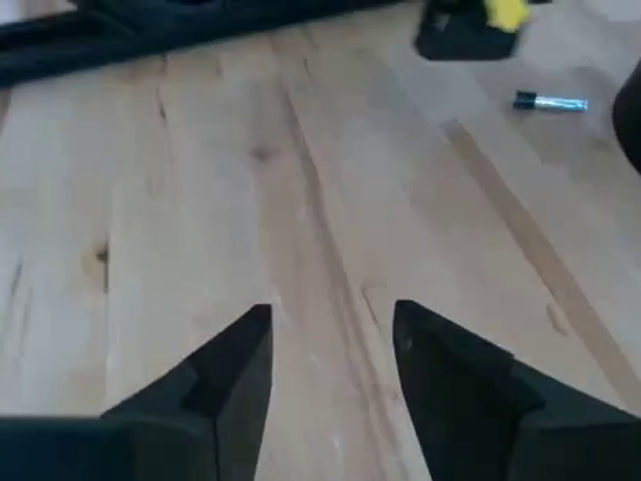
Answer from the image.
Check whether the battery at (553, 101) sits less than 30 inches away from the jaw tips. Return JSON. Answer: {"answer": true}
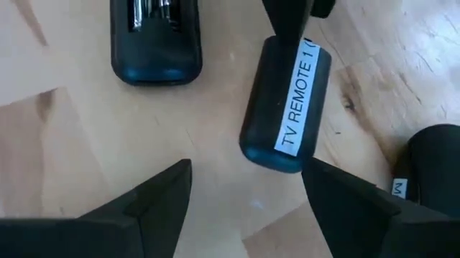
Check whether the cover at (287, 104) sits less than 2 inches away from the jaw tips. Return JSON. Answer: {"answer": true}
